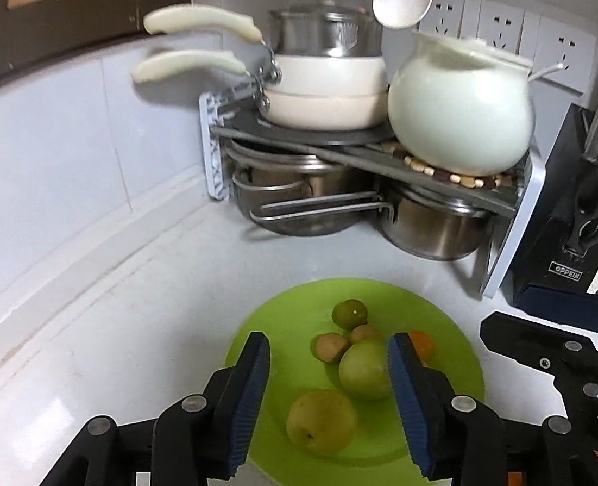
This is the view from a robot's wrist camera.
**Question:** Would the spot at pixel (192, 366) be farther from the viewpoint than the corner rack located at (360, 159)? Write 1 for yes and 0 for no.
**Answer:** 0

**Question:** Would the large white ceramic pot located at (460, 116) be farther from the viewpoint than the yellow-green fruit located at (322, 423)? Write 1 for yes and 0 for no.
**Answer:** 1

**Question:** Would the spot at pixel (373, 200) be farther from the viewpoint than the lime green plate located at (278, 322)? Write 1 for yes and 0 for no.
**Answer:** 1

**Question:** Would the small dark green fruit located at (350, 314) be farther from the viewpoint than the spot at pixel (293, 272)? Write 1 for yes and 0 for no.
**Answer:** 0

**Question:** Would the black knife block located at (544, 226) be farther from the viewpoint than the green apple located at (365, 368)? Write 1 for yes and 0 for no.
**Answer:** 1

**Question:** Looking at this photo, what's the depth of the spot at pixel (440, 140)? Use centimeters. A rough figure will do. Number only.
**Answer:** 27

